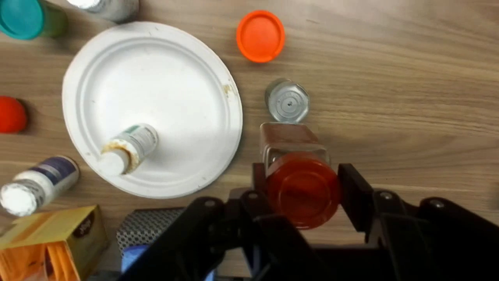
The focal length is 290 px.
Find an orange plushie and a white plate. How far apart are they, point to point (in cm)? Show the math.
Orange plushie: at (12, 114), depth ≈ 33.8 cm
White plate: at (171, 77), depth ≈ 35.8 cm
Difference in the image plane ≈ 18.8 cm
Depth difference = 35.8 - 33.8 = 2.0 cm
Distance = sqrt(difference in the image plane^2 + depth difference^2) = sqrt(18.8^2 + 2.0^2) = 18.9 cm
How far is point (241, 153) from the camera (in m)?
0.392
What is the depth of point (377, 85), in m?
0.368
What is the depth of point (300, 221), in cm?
16.1
